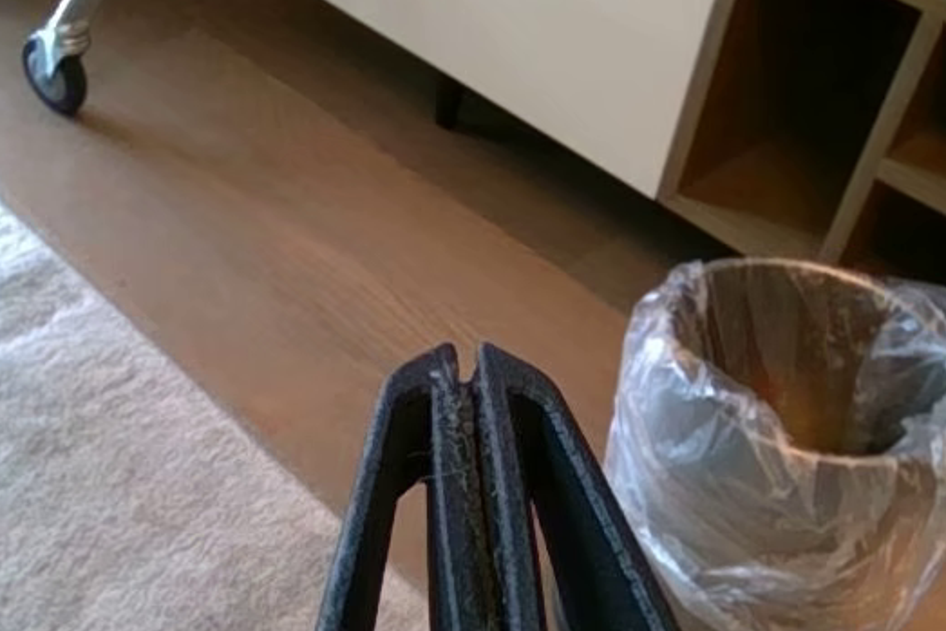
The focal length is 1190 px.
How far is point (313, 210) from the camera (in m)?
1.362
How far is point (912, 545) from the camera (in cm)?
69.5
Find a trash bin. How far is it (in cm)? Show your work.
Position in the image: (800, 489)
Edges: (614, 396), (945, 558)
Size in the image = √((945 − 614)² + (558 − 396)²) = 369 px
Actual size ≈ 22.2 cm
Distance = focal length × actual size / size in the image = 1190 × 22.2 / 369 = 71.6 cm
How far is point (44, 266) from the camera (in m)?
1.263
